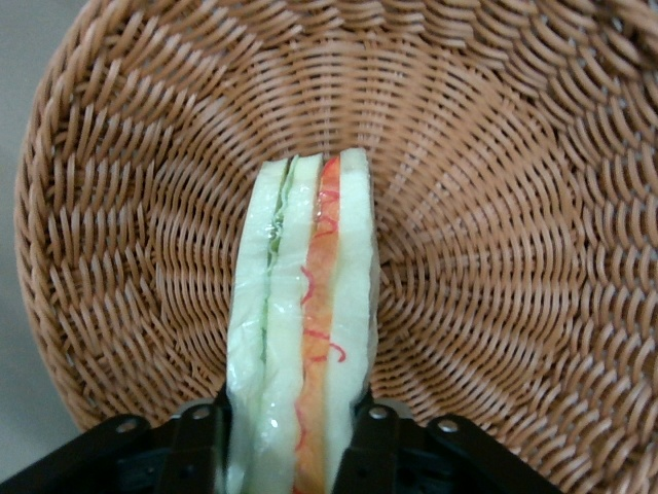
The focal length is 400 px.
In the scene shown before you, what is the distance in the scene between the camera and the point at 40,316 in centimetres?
18.0

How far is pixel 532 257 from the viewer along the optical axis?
0.598 ft

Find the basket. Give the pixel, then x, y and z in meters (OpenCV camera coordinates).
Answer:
[494,206], at (0.073, -0.021, 0.180)

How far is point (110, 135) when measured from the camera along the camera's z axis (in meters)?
0.18

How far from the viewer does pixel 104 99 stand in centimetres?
16.7

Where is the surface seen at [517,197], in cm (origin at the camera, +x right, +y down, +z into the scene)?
(8.3, -2.5, 17.7)

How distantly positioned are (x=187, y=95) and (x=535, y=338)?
7.94 inches

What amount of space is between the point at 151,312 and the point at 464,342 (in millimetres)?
166

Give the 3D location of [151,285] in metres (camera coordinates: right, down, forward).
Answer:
(-0.099, 0.018, 0.219)

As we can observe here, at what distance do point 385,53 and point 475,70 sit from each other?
4.0 cm

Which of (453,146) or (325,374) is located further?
(453,146)

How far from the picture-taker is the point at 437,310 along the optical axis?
0.641 feet

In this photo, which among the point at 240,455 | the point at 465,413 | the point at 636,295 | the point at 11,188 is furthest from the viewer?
the point at 11,188

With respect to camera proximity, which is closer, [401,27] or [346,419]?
[346,419]

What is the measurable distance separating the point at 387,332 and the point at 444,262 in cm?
4.6

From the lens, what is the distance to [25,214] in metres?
0.17

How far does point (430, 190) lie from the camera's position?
18.5 centimetres

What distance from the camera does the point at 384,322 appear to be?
0.658ft

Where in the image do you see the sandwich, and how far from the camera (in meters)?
(304, 340), 0.125 meters
